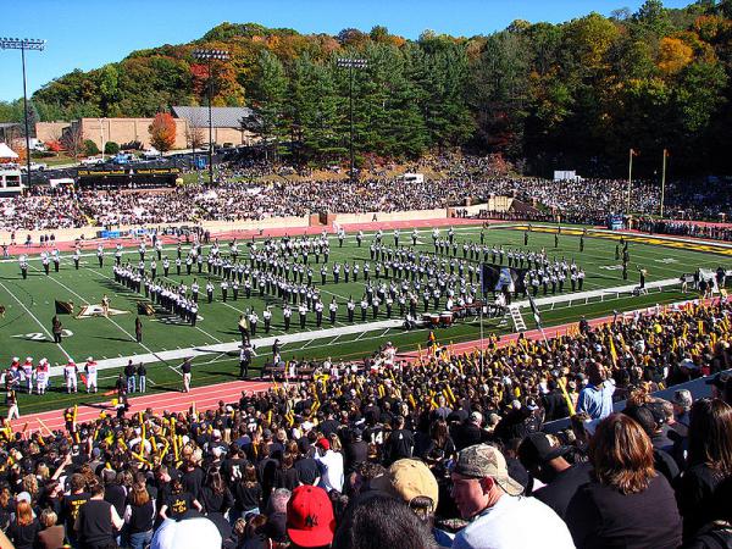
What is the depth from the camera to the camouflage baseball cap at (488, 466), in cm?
353.3
